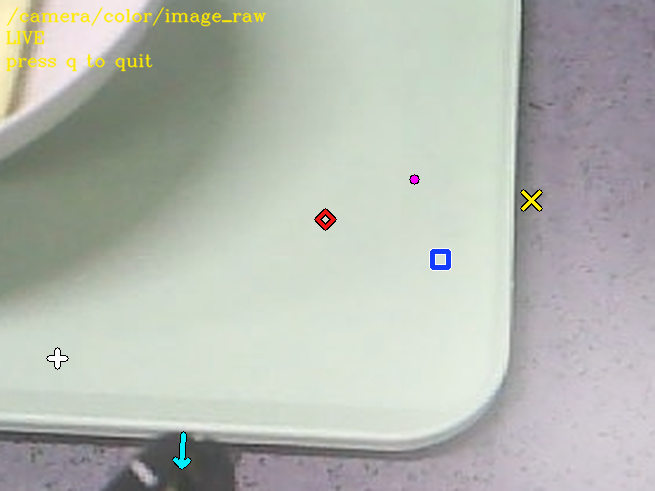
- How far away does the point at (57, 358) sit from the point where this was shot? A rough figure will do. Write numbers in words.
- Thirty-seven centimetres.
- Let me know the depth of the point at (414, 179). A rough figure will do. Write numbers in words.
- Forty-one centimetres.
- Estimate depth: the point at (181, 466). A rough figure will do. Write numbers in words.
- Ten centimetres.
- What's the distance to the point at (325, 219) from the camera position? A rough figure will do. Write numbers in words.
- Forty centimetres.
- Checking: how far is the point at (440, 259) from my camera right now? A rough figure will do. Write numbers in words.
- Thirty-nine centimetres.
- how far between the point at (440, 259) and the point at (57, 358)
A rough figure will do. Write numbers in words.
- Thirteen centimetres.
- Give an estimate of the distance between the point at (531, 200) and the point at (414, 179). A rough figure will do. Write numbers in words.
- Four centimetres.
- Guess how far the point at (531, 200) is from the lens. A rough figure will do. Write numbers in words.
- Forty centimetres.
